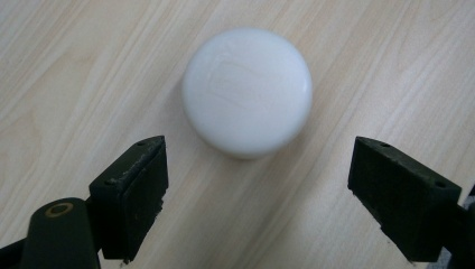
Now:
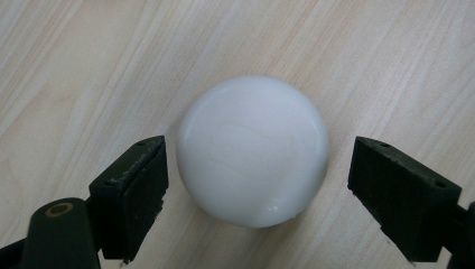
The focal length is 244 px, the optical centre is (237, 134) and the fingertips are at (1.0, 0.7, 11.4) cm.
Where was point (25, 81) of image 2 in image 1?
[52, 44]
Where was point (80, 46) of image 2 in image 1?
[102, 15]
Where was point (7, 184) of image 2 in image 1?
[28, 133]
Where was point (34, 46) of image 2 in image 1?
[62, 15]
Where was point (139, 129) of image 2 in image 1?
[148, 86]
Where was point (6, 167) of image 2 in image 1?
[29, 118]
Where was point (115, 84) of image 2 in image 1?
[131, 47]
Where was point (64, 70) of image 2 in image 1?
[86, 35]
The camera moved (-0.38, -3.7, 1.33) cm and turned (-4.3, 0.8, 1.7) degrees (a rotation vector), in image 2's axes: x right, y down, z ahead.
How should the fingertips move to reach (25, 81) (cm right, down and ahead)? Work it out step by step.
Same point in image 1: (52, 44)
Lens distortion: small
With the camera's turn undone = (52, 44) rotated by (4.3, -0.8, -1.7) degrees = (38, 27)
Parallax in y = 27 − 81 = -54 px
Pixels from centre = 27 − 134 = -107 px
Depth = (focal length × move down − pixels from centre × move ahead) / parallax = (244 × (-3.7) − (-107) × 1.33) / (-54) = (-902.8 − (-142.31)) / (-54) = -760.49 / (-54) = 14.1 cm
Right of the camera ≈ -12.4 cm
Down from the camera ≈ -3.1 cm
From the fingertips = (right, down, depth) − fingertips = (-12.4, -3.1, 14.1) − (1.0, 0.7, 11.4) = (-13.4, -3.8, 2.7) cm
Would closing now pinch that exact spot? no
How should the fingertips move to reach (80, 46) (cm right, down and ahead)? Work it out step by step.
Same point in image 1: (102, 15)
Lens distortion: small
With the camera's turn undone = (102, 15) rotated by (4.3, -0.8, -1.7) degrees = (88, -5)
Parallax in y = -5 − 46 = -51 px
Pixels from centre = -5 − 134 = -139 px
Depth = (focal length × move down − pixels from centre × move ahead) / parallax = (244 × (-3.7) − (-139) × 1.33) / (-51) = (-902.8 − (-184.87)) / (-51) = -717.93 / (-51) = 14.1 cm
Right of the camera ≈ -9.2 cm
Down from the camera ≈ -5.2 cm
From the fingertips = (right, down, depth) − fingertips = (-9.2, -5.2, 14.1) − (1.0, 0.7, 11.4) = (-10.2, -5.9, 2.7) cm
Would closing now pinch that exact spot? no
